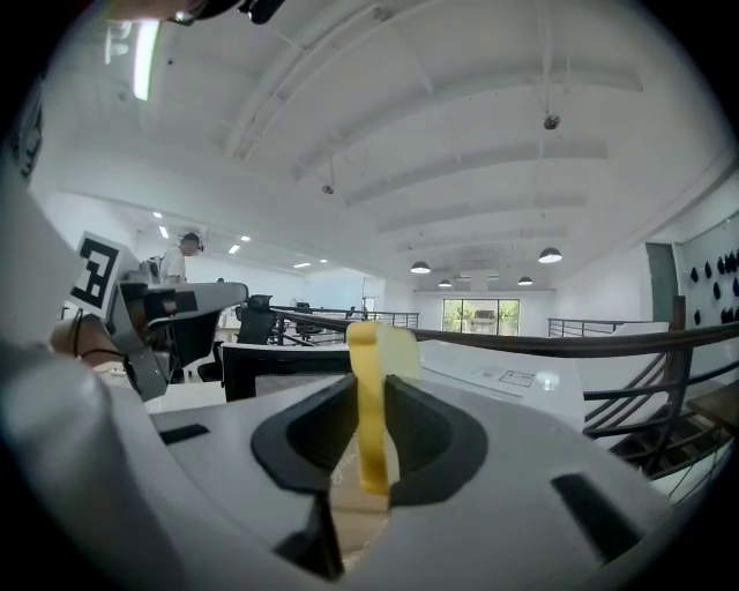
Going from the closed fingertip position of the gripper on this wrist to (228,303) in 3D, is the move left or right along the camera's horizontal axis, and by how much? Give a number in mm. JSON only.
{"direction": "left", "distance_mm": 143}

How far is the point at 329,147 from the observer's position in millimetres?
2393

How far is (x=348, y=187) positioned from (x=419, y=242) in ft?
10.157

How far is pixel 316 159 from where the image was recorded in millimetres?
2620

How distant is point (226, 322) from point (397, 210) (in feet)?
14.586

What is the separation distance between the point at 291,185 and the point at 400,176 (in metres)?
2.294

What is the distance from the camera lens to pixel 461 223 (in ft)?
14.174

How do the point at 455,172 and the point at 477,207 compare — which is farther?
the point at 477,207

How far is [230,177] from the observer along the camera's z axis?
95.93 inches

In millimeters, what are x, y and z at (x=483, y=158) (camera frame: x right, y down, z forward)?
(1991, -2315, 2290)

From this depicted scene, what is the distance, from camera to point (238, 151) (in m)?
2.009

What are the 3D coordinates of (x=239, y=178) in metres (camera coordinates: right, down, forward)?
(-2.506, -2.185, 2.568)

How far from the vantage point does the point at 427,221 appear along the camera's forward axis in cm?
440.1

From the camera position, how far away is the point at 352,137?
2.177 metres

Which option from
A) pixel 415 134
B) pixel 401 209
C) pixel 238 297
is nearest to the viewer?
pixel 238 297

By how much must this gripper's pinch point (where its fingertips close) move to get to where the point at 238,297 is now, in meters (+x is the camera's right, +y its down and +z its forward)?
(-0.136, -0.046, 0.058)

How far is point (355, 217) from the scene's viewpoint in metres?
4.686

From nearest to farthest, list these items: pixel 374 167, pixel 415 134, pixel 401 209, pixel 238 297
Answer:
pixel 238 297
pixel 415 134
pixel 374 167
pixel 401 209

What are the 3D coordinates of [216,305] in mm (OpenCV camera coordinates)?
(-158, 15, 147)

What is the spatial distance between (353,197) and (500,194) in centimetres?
341.0

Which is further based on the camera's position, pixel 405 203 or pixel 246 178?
pixel 405 203

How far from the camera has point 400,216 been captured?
469.2cm

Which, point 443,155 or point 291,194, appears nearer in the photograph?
point 443,155

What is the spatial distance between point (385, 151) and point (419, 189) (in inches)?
49.76

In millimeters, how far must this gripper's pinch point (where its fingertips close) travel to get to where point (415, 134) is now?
3289

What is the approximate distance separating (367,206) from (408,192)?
3.801ft
